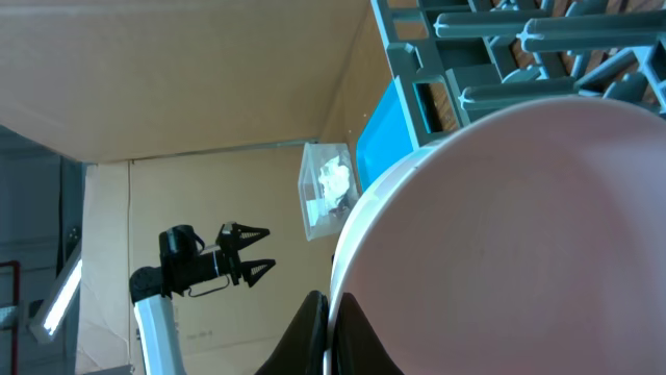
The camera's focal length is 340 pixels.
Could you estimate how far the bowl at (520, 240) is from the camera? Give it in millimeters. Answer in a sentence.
The depth is 122 millimetres.
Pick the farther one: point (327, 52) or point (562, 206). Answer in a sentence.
Point (327, 52) is further.
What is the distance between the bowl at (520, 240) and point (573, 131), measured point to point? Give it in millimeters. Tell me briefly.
roughly 43 millimetres
